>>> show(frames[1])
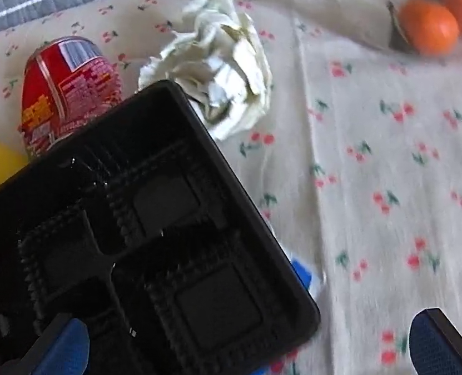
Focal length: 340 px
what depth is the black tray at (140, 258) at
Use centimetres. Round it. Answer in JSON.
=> {"result_cm": 13}
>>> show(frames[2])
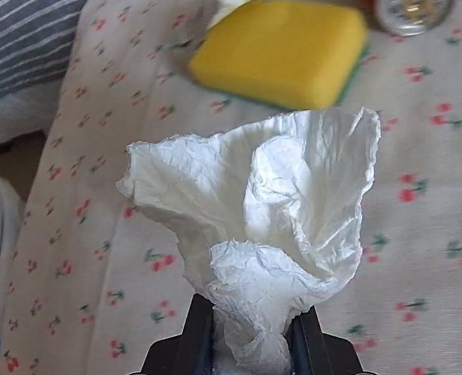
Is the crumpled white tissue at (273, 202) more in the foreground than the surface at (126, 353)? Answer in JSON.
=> {"result": true}
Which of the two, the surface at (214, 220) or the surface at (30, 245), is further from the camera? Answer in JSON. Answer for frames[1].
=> {"result": "surface at (30, 245)"}
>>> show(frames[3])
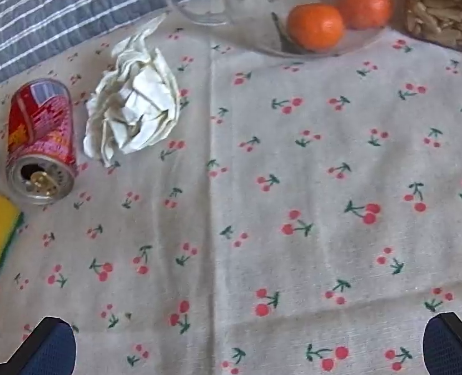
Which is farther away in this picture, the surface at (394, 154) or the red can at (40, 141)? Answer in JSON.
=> {"result": "red can at (40, 141)"}
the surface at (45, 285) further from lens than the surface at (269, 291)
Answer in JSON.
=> {"result": true}
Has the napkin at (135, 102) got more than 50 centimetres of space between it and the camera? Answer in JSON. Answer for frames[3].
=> {"result": false}
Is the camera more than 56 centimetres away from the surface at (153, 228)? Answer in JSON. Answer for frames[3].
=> {"result": false}
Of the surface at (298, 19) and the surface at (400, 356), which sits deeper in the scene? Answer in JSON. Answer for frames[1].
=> {"result": "surface at (298, 19)"}
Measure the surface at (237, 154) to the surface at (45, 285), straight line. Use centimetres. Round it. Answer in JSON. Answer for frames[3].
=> {"result_cm": 16}
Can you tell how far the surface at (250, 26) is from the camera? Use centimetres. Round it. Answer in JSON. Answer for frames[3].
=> {"result_cm": 26}
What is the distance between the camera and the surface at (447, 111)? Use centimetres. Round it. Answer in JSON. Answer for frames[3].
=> {"result_cm": 20}
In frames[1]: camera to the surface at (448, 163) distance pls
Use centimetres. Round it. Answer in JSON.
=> {"result_cm": 17}
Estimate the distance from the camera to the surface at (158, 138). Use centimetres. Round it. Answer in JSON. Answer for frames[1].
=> {"result_cm": 16}
